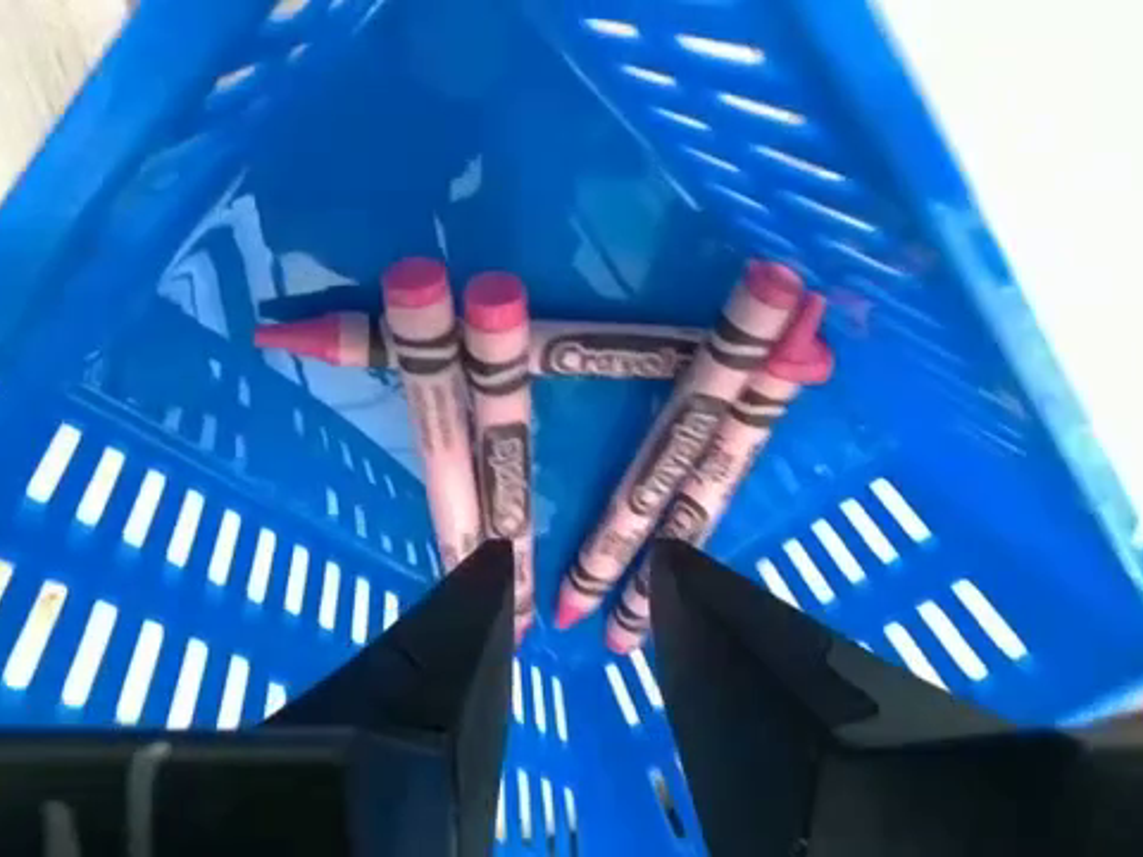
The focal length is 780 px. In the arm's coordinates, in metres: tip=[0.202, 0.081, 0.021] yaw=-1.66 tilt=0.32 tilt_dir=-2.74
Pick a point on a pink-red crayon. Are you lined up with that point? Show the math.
Pink-red crayon: pixel (417, 296)
Spot straight below the gripper: (551, 432)
Gap right in the picture ≈ -0.021 m
Gap up in the picture ≈ 0.035 m
Picture right, in the arm's axes = (cos(yaw), sin(yaw)) = (cos(-1.66), sin(-1.66)) = (-0.089, -0.996)
Picture up, in the arm's axes = (-sin(yaw), cos(yaw)) = (0.996, -0.089)
Move = gap right × picture right + gap up × picture up = -0.021 × (-0.089, -0.996) + 0.035 × (0.996, -0.089) = (0.037, 0.018) m
New position = tip + move = (0.202, 0.081) + (0.037, 0.018) = (0.239, 0.099) m
Length of the move = √(0.037² + 0.018²) = 0.041 m
Lined up (within 0.02 m)? 0.041 ≥ 0.02, so no
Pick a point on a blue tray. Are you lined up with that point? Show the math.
Blue tray: pixel (101, 536)
Spot straight below the gripper: (551, 432)
Gap right in the picture ≈ -0.068 m
Gap up in the picture ≈ 0.005 m (measured parallel to the ground, though from here the point appears below the landing spot)
Picture right, in the arm's axes = (cos(yaw), sin(yaw)) = (cos(-1.66), sin(-1.66)) = (-0.089, -0.996)
Picture up, in the arm's axes = (-sin(yaw), cos(yaw)) = (0.996, -0.089)
Move = gap right × picture right + gap up × picture up = -0.068 × (-0.089, -0.996) + 0.005 × (0.996, -0.089) = (0.011, 0.067) m
New position = tip + move = (0.202, 0.081) + (0.011, 0.067) = (0.213, 0.148) m
Length of the move = √(0.011² + 0.067²) = 0.068 m
Lined up (within 0.02 m)? 0.068 ≥ 0.02, so no
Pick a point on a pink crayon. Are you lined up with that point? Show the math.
Pink crayon: pixel (756, 313)
Spot straight below the gripper: (551, 432)
Gap right in the picture ≈ 0.026 m
Gap up in the picture ≈ 0.028 m
Picture right, in the arm's axes = (cos(yaw), sin(yaw)) = (cos(-1.66), sin(-1.66)) = (-0.089, -0.996)
Picture up, in the arm's axes = (-sin(yaw), cos(yaw)) = (0.996, -0.089)
Move = gap right × picture right + gap up × picture up = 0.026 × (-0.089, -0.996) + 0.028 × (0.996, -0.089) = (0.026, -0.028) m
New position = tip + move = (0.202, 0.081) + (0.026, -0.028) = (0.228, 0.053) m
Length of the move = √(0.026² + (-0.028)²) = 0.038 m
Lined up (within 0.02 m)? 0.038 ≥ 0.02, so no
